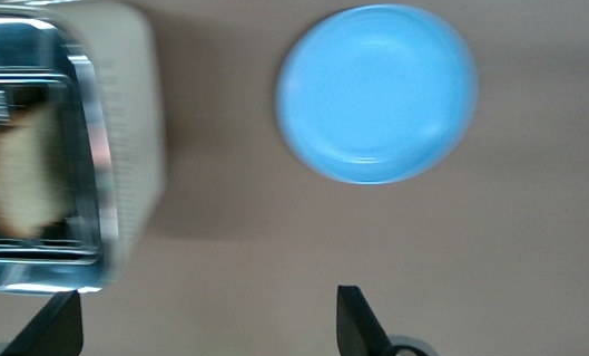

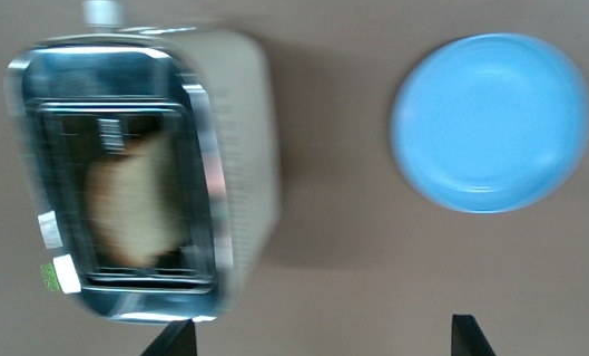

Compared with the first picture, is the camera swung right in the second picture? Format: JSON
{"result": "no"}
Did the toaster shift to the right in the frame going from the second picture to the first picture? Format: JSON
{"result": "no"}
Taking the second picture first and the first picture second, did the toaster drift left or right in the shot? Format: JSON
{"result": "left"}
